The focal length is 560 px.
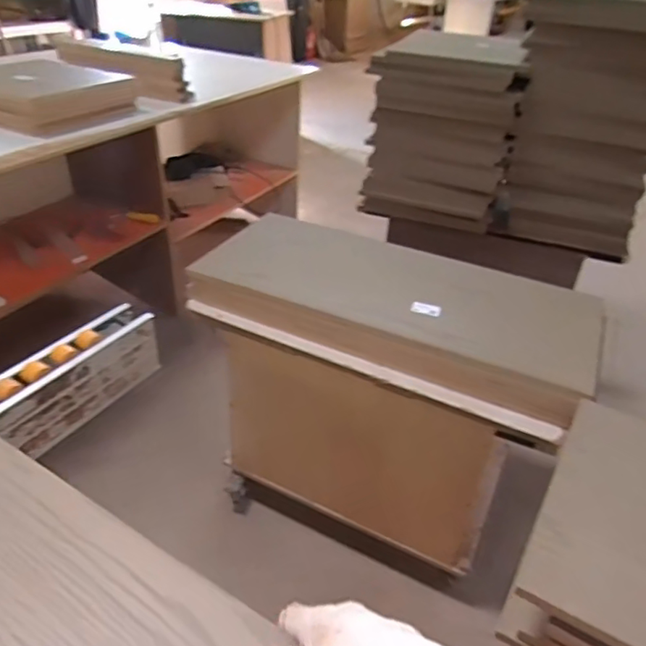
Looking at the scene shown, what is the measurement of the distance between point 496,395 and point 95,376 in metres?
0.731

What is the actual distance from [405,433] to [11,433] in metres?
0.761

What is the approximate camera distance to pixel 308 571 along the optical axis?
1.450m

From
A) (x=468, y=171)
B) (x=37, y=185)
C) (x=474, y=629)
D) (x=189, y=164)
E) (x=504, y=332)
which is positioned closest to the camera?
(x=504, y=332)

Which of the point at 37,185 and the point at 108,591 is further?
the point at 37,185

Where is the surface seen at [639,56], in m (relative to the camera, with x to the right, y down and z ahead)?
(0.751, -0.631, 1.322)

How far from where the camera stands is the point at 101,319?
2.438 feet

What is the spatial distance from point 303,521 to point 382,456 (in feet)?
1.251

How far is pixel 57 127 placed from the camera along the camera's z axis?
1655 mm

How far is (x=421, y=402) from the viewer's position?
3.676ft

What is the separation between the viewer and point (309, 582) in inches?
56.98

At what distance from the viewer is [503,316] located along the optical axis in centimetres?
108.0

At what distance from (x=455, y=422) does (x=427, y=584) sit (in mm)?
527

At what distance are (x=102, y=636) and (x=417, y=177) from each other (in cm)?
146.8

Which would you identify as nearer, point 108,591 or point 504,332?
point 108,591

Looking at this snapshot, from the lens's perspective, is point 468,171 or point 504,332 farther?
point 468,171

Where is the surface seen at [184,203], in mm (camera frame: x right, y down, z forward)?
(-522, -448, 2099)

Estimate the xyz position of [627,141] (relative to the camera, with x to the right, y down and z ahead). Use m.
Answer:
(0.772, -0.460, 1.413)

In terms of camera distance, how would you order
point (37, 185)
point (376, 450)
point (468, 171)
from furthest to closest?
point (37, 185) > point (468, 171) > point (376, 450)

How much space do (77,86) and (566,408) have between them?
153.9 cm

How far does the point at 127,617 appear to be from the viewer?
0.411 m

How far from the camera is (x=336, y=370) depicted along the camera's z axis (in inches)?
46.13

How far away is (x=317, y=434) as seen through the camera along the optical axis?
1.255 m
